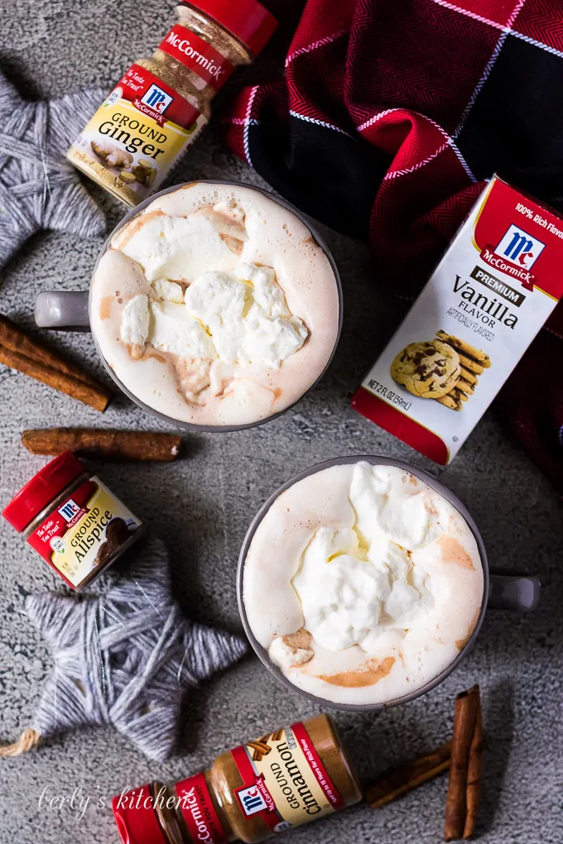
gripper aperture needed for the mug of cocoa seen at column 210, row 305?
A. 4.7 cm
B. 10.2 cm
B
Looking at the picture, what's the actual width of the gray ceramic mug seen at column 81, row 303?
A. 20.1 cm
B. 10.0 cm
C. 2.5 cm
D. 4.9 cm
B
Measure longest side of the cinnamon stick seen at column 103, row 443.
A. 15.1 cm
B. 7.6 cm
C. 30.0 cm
B
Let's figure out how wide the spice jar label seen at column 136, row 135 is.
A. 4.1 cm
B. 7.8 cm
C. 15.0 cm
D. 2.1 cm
A
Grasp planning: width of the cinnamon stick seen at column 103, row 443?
1.3 cm
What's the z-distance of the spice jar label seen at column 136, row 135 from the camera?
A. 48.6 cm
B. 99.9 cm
A
